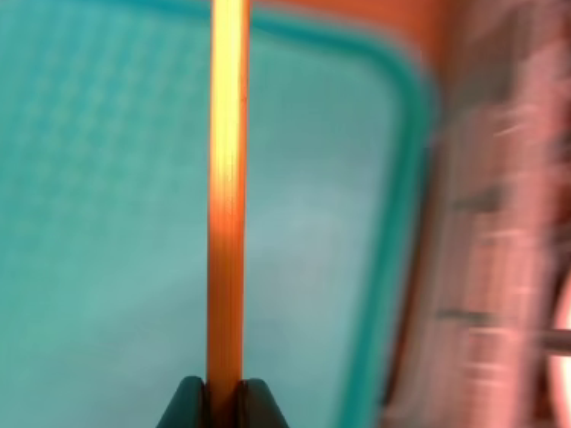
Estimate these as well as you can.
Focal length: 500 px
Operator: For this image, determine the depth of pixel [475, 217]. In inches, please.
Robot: 9.2
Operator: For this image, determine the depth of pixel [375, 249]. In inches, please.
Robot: 11.3
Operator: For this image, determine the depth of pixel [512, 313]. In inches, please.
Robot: 7.4
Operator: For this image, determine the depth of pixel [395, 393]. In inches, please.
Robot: 10.2
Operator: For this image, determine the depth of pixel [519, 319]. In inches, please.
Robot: 7.4
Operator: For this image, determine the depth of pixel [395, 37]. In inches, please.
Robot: 12.7
